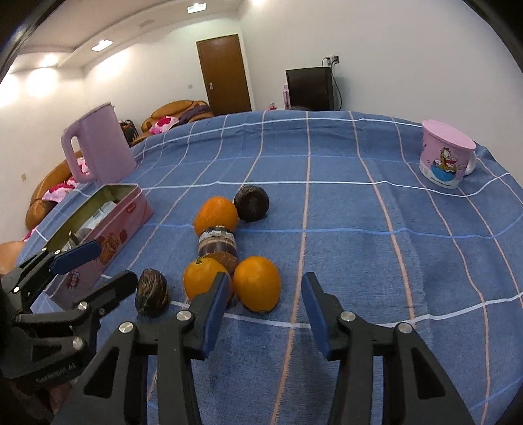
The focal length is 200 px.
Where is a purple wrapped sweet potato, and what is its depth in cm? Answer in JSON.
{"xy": [218, 242], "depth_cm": 15.7}
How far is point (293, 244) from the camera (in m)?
0.181
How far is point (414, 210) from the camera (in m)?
0.188
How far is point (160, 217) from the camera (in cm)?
25.0
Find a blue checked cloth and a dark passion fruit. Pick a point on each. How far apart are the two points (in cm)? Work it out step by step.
Blue checked cloth: pixel (343, 203), depth ≈ 21.4 cm
Dark passion fruit: pixel (252, 203), depth ≈ 20.2 cm
Gap across the image ≈ 10.2 cm
Depth gap = 21.4 - 20.2 = 1.2 cm
Total distance = sqrt(gap across the image^2 + depth gap^2) = sqrt(10.2^2 + 1.2^2) = 10.3 cm
